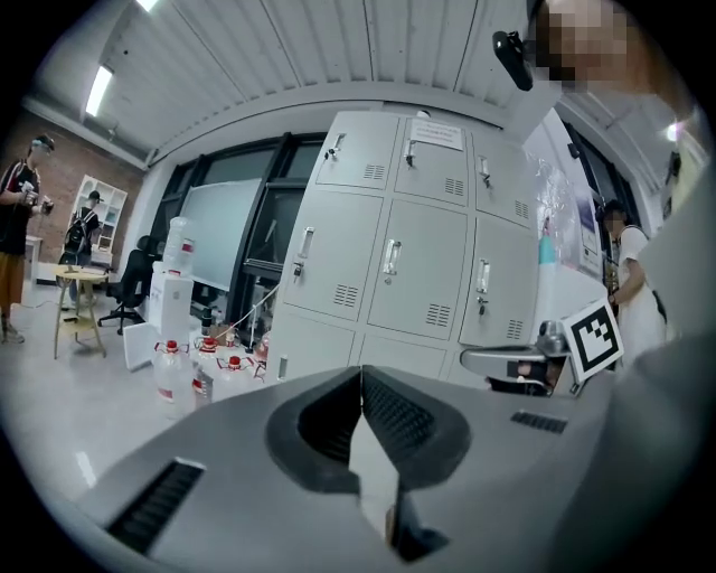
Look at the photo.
The lockers at (425, 285) appears at a camera distance of 20 in.
Of the surface at (467, 358) and the notice at (435, 135), the one farther from the camera is the notice at (435, 135).
The range from the camera to the surface at (338, 151) is 22 in.
